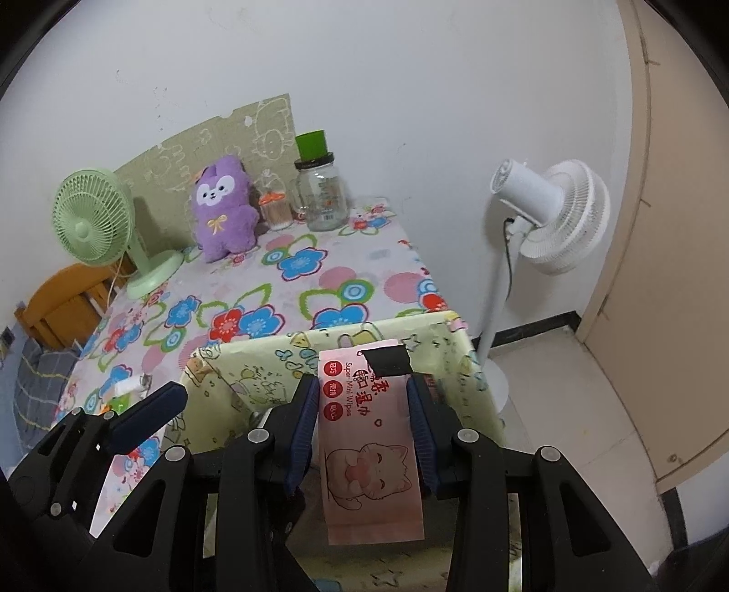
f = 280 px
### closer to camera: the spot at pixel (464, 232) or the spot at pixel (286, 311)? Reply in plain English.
Measured from the camera, the closer of the spot at pixel (464, 232) and the spot at pixel (286, 311) is the spot at pixel (286, 311).

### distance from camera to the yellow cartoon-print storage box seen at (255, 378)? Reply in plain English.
The range from the camera to the yellow cartoon-print storage box seen at (255, 378) is 7.8 in.

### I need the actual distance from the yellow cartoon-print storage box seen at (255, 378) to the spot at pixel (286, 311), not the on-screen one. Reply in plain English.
The estimated distance from the spot at pixel (286, 311) to the yellow cartoon-print storage box seen at (255, 378) is 6.6 in.

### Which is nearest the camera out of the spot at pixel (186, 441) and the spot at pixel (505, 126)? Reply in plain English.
The spot at pixel (186, 441) and the spot at pixel (505, 126) differ in depth, and the closer of them is the spot at pixel (186, 441).

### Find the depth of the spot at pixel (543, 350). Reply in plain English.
From where the picture was taken, the spot at pixel (543, 350) is about 42.1 in away.

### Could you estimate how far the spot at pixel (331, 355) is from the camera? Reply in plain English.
The camera is separated from the spot at pixel (331, 355) by 5.3 in.

